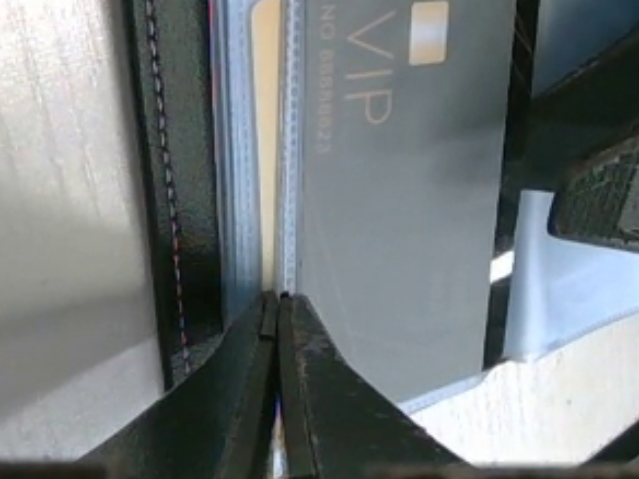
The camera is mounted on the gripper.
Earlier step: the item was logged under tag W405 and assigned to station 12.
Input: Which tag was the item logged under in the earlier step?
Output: The item was logged under tag W405.
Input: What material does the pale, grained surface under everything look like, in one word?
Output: Wood
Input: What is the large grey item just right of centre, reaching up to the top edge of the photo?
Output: It is a grey card printed with the letters VIP.
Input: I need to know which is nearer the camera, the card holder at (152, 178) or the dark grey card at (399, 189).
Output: The card holder.
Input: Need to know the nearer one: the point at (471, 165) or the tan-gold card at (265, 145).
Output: The tan-gold card at (265, 145).
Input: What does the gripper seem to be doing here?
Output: It seems to be handling the clear sleeves of an open card holder.
